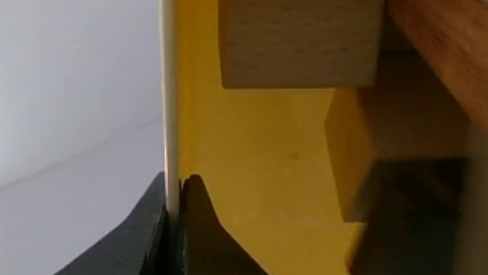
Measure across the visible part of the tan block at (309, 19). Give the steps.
True size ≈ 3.4 cm
Endpoints: (218, 19), (382, 19)
Size in pixels = 382 − 218 = 164 px
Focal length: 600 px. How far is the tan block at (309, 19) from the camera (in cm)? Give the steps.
Depth = focal length × true size / size in pixels = 600 × 3.4 / 164 = 12.4 cm
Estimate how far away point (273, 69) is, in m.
0.129
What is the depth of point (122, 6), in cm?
67.7
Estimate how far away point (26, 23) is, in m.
0.667
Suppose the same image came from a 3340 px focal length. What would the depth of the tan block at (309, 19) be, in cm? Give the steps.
Depth = focal length × true size / size in pixels = 3340 × 3.4 / 164 = 69.2 cm
